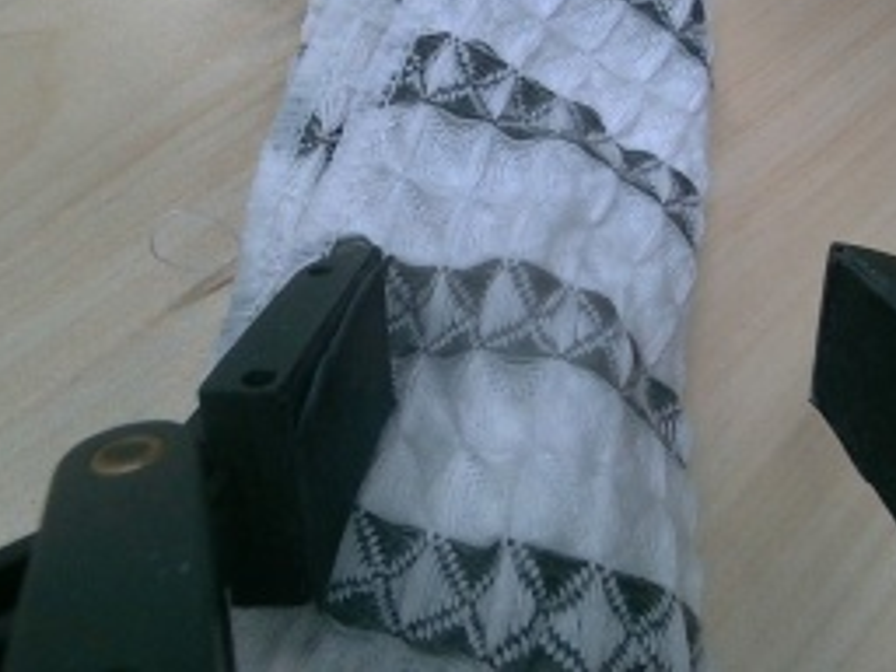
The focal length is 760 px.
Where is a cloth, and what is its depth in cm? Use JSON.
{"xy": [509, 288], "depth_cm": 10.5}
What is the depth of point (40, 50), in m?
0.144
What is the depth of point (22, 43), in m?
0.144
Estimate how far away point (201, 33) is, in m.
0.152
